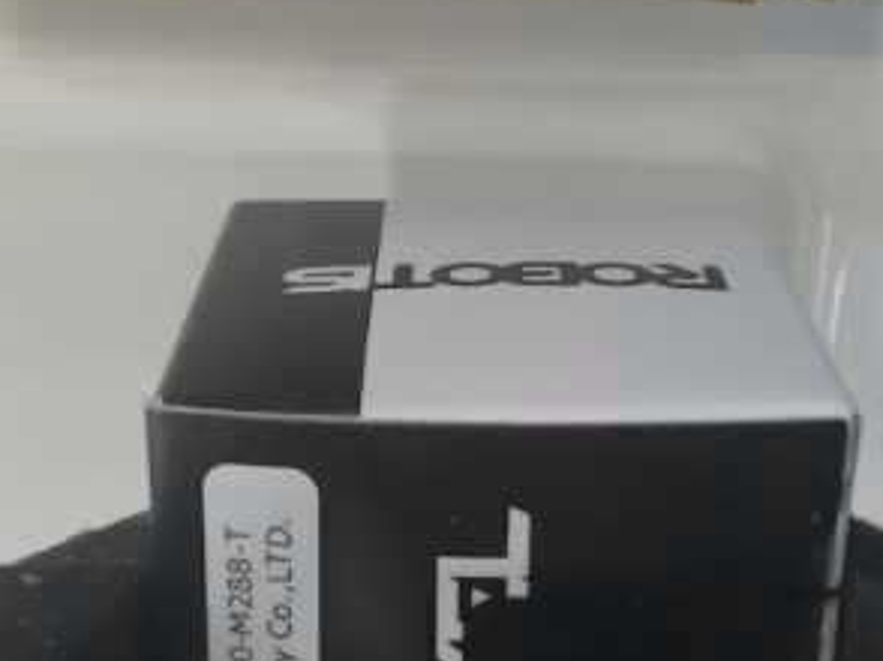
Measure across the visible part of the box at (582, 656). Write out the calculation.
True span ≈ 4.5 cm
Edges: (169, 656), (827, 656)
Apparent span = 827 - 169 = 658 px
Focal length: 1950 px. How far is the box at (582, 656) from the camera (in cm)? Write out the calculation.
Distance from the camera = focal length × true span / apparent span = 1950 × 4.5 / 658 = 13.3 cm
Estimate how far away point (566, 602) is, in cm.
13.4
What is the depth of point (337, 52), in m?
0.172
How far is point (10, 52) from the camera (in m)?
0.174
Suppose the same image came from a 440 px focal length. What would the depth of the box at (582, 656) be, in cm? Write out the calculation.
Distance from the camera = focal length × true span / apparent span = 440 × 4.5 / 658 = 3.0 cm
